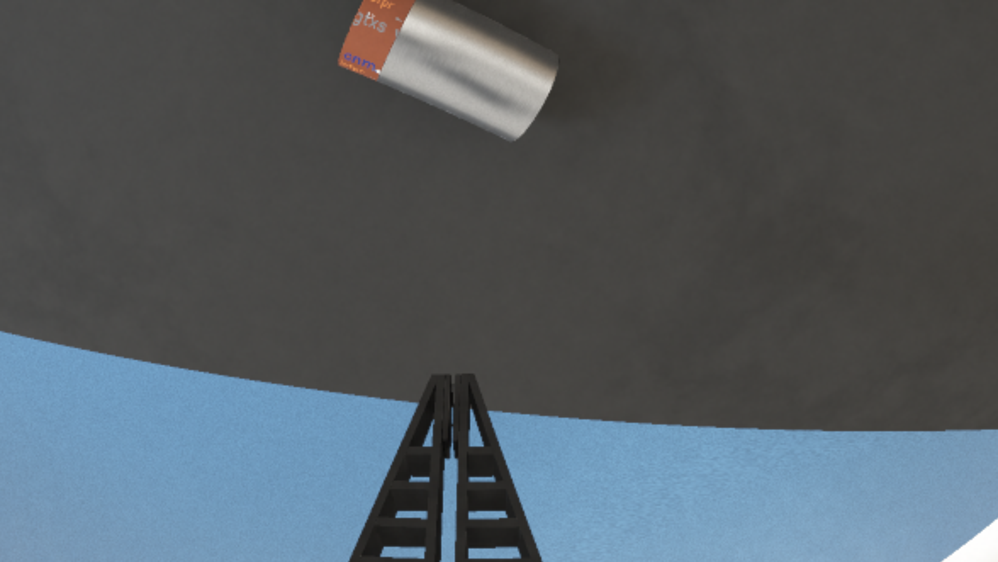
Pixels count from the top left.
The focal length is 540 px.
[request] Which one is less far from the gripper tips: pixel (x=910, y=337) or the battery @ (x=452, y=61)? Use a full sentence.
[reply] Considering pixel (x=910, y=337) and the battery @ (x=452, y=61), the one nearest the gripper tips turns out to be the battery @ (x=452, y=61).
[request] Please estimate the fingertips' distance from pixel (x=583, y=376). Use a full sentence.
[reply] From the end effector fingertips to pixel (x=583, y=376) it is 148 millimetres.
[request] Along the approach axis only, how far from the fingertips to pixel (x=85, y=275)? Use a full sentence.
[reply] The approach depth from the fingertips to pixel (x=85, y=275) is about 86 millimetres.
